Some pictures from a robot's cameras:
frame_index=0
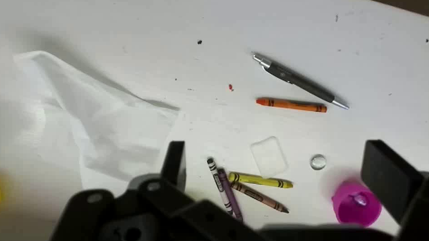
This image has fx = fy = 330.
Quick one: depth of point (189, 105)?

17.4 inches

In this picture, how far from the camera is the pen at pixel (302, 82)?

16.8 inches

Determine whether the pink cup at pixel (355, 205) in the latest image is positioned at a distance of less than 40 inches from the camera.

yes

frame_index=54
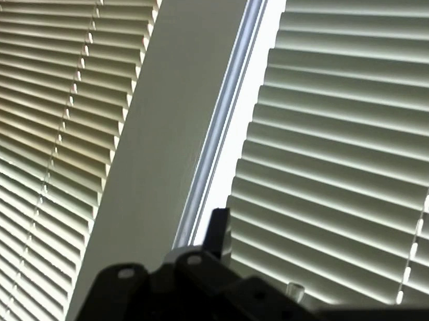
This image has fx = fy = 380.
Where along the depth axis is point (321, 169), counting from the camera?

13.0 inches

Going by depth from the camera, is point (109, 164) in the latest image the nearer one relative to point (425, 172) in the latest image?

no

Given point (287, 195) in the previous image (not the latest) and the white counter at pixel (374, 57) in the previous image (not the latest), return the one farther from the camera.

point (287, 195) in the previous image (not the latest)

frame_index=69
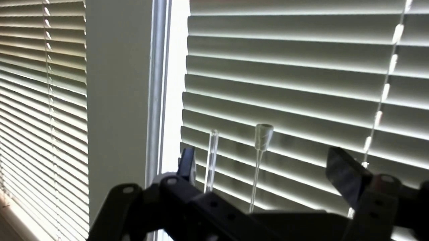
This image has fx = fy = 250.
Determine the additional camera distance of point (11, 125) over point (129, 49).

12.0 inches

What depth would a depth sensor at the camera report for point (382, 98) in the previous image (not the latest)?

12.0 inches

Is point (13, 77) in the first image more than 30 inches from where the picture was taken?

no

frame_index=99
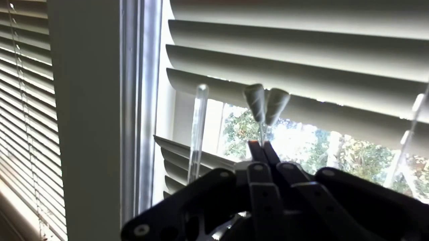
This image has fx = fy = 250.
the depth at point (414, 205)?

3.8 inches

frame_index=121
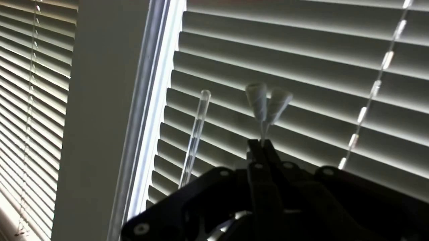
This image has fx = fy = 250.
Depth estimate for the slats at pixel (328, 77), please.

7.4 inches

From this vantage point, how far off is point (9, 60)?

18.9 inches

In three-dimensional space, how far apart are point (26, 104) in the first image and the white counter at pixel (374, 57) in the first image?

18.0 inches

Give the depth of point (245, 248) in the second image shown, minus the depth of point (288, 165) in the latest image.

9.5 inches

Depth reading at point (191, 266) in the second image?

4.5 inches

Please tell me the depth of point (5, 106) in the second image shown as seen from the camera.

27.4 inches

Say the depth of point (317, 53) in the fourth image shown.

5.9 inches

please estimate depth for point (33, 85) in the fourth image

14.9 inches

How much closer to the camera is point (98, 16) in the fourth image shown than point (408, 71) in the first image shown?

8.2 inches

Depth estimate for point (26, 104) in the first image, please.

17.3 inches

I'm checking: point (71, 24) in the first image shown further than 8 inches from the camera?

yes

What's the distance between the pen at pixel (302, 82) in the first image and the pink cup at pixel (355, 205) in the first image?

7.9 inches

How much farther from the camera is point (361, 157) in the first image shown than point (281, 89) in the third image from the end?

10.1 inches

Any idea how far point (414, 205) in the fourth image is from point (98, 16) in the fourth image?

10.0 inches

